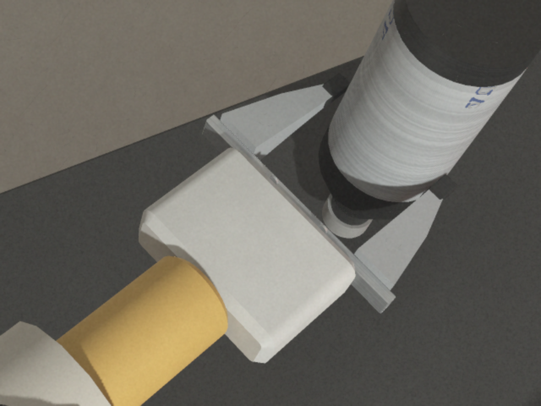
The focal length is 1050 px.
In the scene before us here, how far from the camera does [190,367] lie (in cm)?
65.1

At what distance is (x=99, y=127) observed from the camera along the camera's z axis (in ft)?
4.94

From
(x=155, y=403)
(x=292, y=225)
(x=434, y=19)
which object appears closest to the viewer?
(x=434, y=19)

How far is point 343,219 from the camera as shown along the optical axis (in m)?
0.62

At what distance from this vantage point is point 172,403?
64.5 centimetres

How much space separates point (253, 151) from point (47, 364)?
0.16 m

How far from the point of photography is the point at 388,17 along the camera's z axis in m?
0.48

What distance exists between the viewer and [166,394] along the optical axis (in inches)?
25.48

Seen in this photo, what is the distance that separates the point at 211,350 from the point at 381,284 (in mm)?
183

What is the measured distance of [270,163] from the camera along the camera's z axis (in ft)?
2.25

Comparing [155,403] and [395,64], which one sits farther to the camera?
[155,403]

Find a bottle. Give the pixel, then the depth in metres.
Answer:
[420,101], 0.482 metres

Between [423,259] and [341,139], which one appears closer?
[341,139]

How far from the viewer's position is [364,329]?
65.2 centimetres

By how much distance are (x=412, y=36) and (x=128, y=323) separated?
0.574 feet

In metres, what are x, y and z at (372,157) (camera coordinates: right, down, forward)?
(0.051, -0.023, 0.531)

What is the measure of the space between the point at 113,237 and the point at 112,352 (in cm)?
24.3

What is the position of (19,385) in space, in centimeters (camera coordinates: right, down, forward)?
(-9.8, 7.1, 40.9)
